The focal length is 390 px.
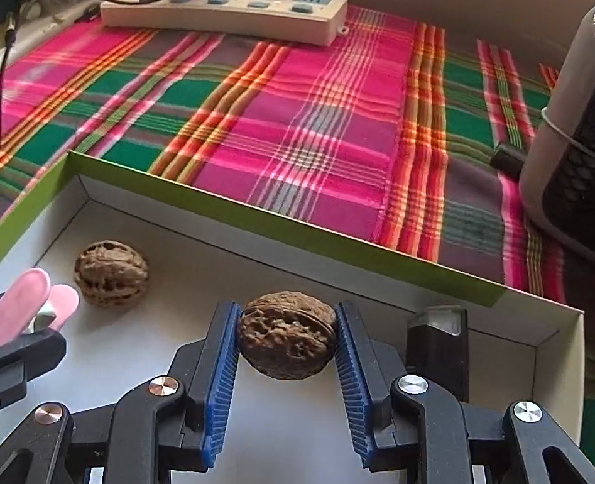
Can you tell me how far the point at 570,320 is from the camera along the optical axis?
0.403 ft

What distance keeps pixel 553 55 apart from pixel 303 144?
37.0 centimetres

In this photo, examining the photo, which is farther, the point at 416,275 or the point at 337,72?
the point at 337,72

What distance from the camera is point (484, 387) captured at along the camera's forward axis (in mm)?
138

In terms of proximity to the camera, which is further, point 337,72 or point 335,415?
point 337,72

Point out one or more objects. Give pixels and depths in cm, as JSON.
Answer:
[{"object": "white power strip", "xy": [223, 9], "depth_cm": 29.3}, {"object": "brown walnut", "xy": [286, 334], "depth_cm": 10.4}, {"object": "flat pink clip", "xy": [12, 308], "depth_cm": 10.7}]

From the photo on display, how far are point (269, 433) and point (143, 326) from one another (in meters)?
0.067

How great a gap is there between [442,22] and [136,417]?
1.591 ft

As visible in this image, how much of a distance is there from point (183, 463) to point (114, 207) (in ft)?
0.484

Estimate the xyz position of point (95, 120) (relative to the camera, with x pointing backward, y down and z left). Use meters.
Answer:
(-0.231, -0.082, 0.139)

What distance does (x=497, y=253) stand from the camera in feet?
0.589

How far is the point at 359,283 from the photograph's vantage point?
15.5cm

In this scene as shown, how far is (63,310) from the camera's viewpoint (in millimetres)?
124

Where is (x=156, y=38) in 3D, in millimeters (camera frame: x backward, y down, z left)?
(-309, -190, 131)

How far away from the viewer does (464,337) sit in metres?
0.123

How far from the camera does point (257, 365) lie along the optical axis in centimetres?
11.1

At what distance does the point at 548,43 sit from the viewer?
344 millimetres

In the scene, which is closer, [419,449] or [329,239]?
[419,449]
